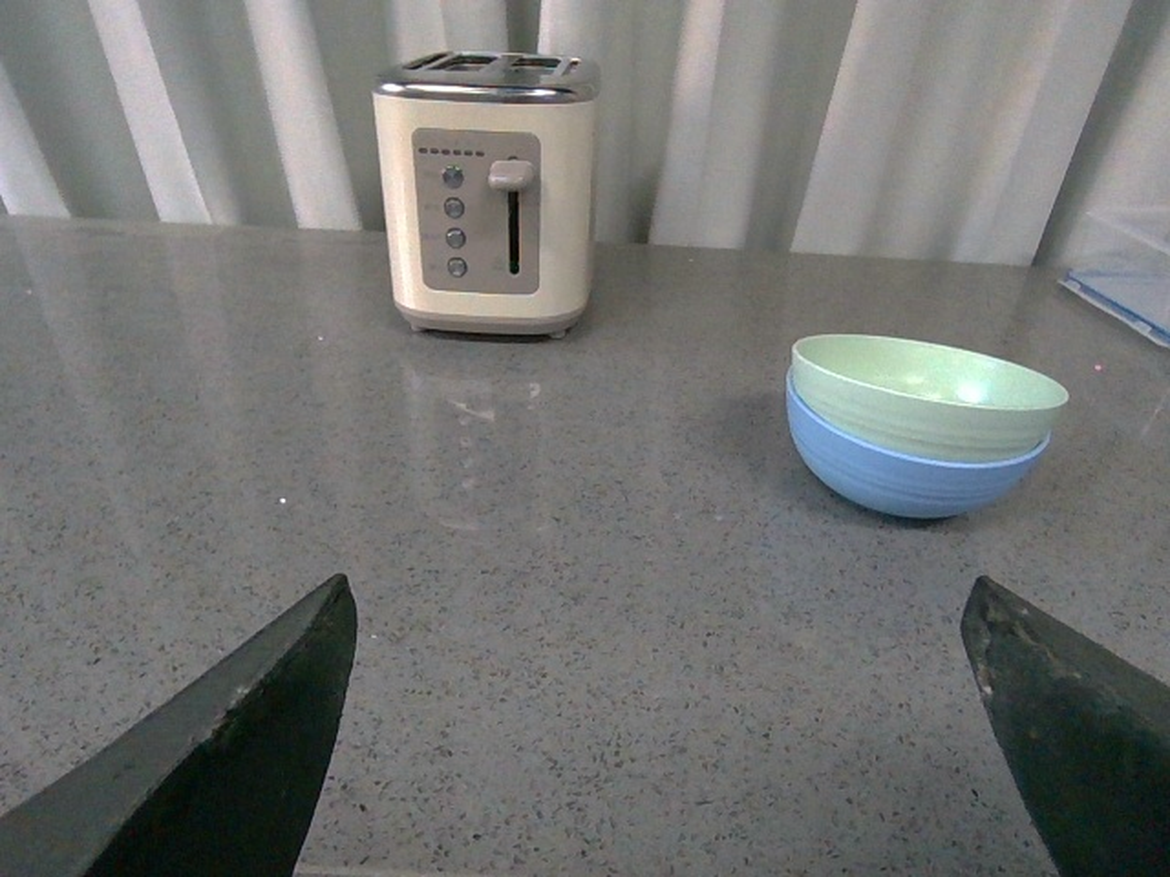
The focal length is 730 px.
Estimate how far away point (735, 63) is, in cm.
69.8
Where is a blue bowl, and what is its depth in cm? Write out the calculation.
Pixel: (891, 483)
Edge pixels: (793, 433), (1015, 484)
Span in pixels = √((1015 - 793)² + (484 - 433)²) = 228 px
True span ≈ 10.9 cm
Depth = focal length · true span / span in pixels = 730 · 10.9 / 228 = 34.9 cm
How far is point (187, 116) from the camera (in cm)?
73.3
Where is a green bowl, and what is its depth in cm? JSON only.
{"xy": [900, 410], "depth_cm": 33.6}
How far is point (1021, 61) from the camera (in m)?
0.693
